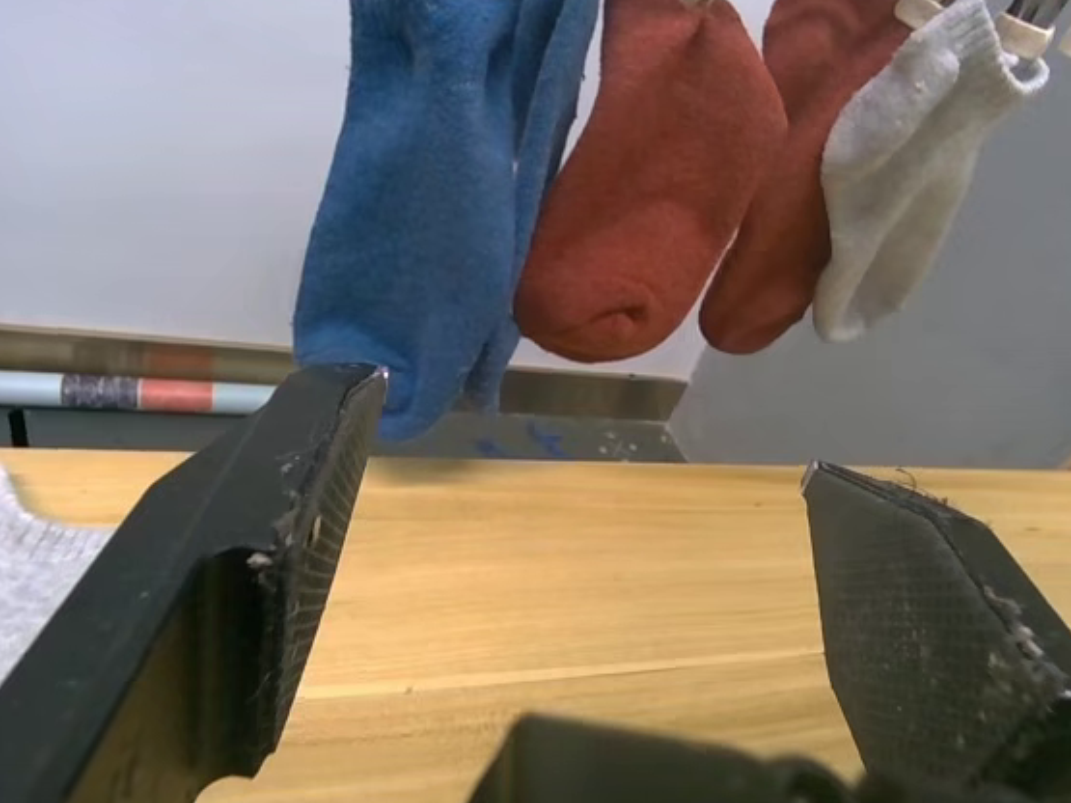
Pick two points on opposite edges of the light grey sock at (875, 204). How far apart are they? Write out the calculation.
Actual size ≈ 13.6 cm
Edges: (814, 304), (991, 21)
Size in pixels = √((991 - 814)² + (304 - 21)²) = 334 px
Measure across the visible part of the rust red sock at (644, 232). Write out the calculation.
Actual size ≈ 14.0 cm
Edges: (608, 359), (712, 0)
Size in pixels = √((712 - 608)² + (359 - 0)²) = 374 px
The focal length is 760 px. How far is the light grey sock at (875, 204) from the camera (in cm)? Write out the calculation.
Depth = focal length × actual size / size in pixels = 760 × 13.6 / 334 = 30.9 cm
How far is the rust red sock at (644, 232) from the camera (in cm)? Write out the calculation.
Depth = focal length × actual size / size in pixels = 760 × 14.0 / 374 = 28.4 cm
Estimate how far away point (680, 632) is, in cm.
30.2
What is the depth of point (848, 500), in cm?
9.2
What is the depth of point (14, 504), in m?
0.24
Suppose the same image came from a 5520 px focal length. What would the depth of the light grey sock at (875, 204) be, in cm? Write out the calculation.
Depth = focal length × actual size / size in pixels = 5520 × 13.6 / 334 = 224.8 cm
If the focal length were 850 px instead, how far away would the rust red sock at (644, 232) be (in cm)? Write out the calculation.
Depth = focal length × actual size / size in pixels = 850 × 14.0 / 374 = 31.8 cm
